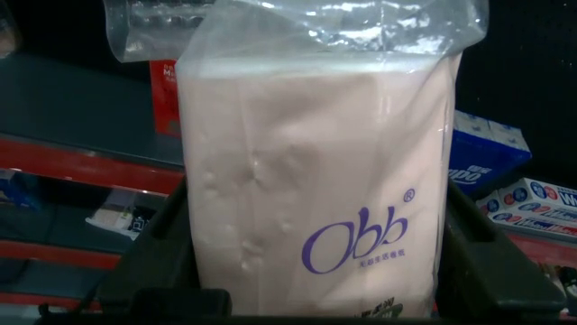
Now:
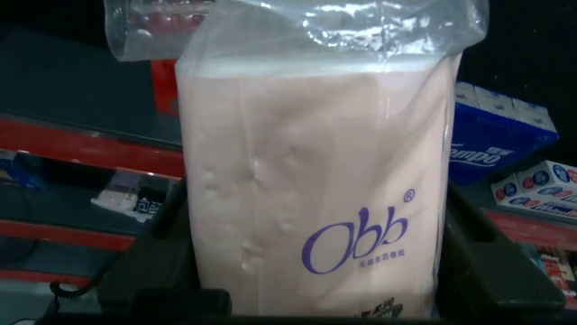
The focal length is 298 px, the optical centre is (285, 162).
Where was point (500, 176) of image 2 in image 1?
[484, 193]
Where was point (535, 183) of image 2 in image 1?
[515, 200]
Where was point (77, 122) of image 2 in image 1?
[79, 143]
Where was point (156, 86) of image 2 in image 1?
[155, 109]
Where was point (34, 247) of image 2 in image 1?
[24, 268]
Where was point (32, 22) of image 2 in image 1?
[39, 49]
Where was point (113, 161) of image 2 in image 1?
[108, 179]
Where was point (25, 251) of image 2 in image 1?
[14, 272]
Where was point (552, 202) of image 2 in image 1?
[532, 218]
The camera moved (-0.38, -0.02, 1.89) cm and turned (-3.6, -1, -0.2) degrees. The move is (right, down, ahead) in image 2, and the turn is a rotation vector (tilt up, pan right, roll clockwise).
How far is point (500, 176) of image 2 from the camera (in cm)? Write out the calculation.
Match in image 1: (484, 193)
Lens distortion: small
Without the rotation = (484, 193) rotated by (3.6, 1, 0.2) degrees = (491, 175)
Shift in x = 491 - 500 = -9 px, too small to triangulate
Estimated depth: about 46.7 cm
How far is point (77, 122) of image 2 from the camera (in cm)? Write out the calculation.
Match in image 1: (79, 143)
Lens distortion: small
Without the rotation = (79, 143) rotated by (3.6, 1, 0.2) degrees = (85, 124)
Shift in x = 85 - 77 = 8 px, too small to triangulate
Estimated depth: about 34.7 cm
